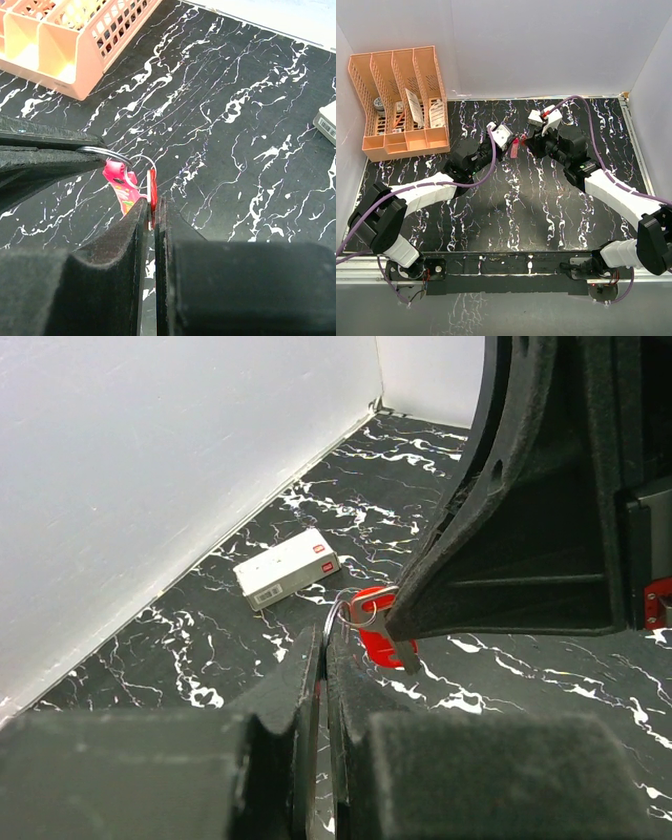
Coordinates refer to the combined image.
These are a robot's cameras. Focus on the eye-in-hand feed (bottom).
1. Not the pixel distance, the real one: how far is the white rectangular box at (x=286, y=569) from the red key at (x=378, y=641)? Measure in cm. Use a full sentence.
Measured in 3D, the distance from the white rectangular box at (x=286, y=569) to the red key at (x=378, y=641) is 30.1 centimetres.
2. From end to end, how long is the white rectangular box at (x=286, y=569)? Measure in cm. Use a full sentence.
At its longest, the white rectangular box at (x=286, y=569) measures roughly 11.2 centimetres.
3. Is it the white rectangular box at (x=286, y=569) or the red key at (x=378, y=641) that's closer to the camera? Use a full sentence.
Comparing the white rectangular box at (x=286, y=569) with the red key at (x=378, y=641), the nearer to the camera is the red key.
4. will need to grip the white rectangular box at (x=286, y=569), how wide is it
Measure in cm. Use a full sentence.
To grasp the white rectangular box at (x=286, y=569), the gripper must open about 6.1 centimetres.
